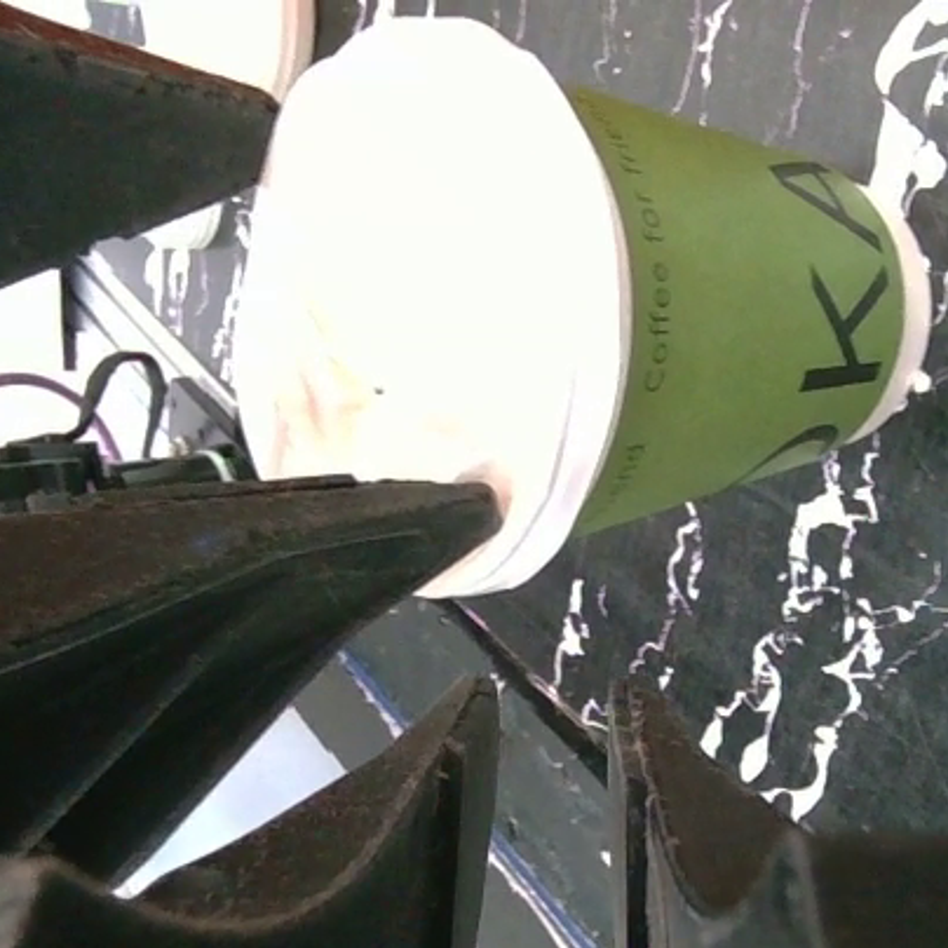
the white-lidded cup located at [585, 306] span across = 8 centimetres
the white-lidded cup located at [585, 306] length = 11 centimetres
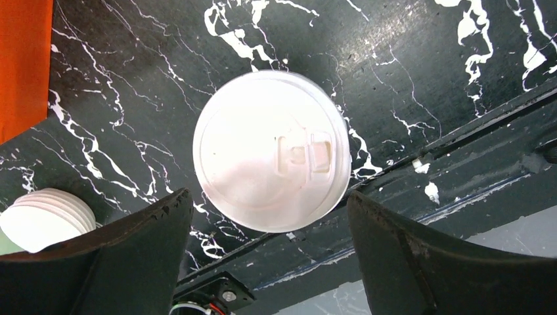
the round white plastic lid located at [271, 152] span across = 8 centimetres
